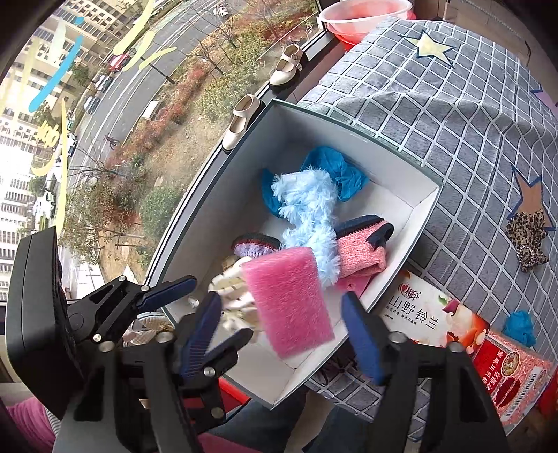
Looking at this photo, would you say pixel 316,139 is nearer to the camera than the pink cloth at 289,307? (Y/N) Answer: N
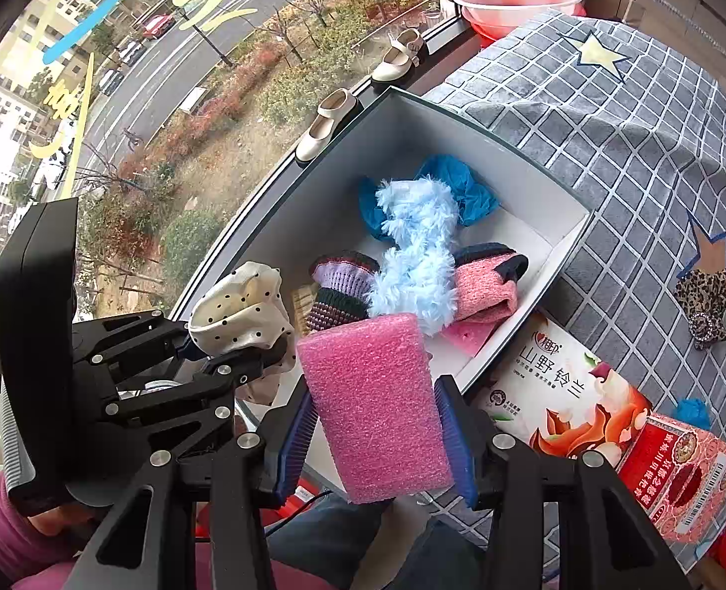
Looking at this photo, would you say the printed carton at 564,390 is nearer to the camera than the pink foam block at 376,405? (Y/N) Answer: N
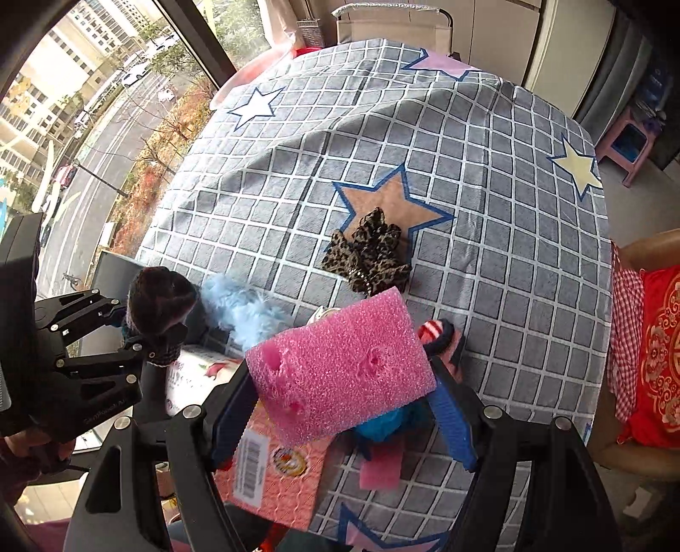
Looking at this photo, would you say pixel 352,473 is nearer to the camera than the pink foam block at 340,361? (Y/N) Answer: N
